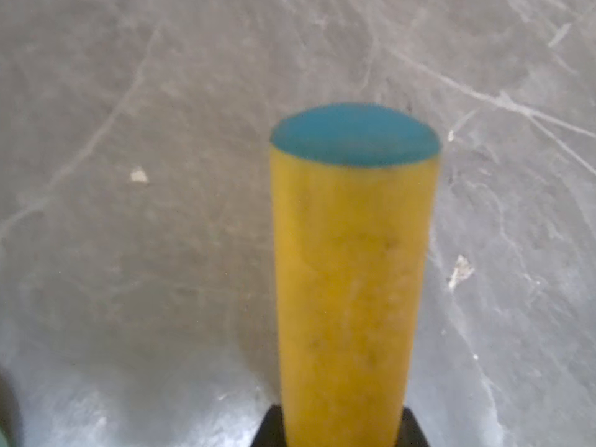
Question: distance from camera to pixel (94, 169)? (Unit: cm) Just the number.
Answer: 10.7

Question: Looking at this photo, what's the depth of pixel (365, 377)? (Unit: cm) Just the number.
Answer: 6.5

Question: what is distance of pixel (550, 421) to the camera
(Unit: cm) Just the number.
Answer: 14.7

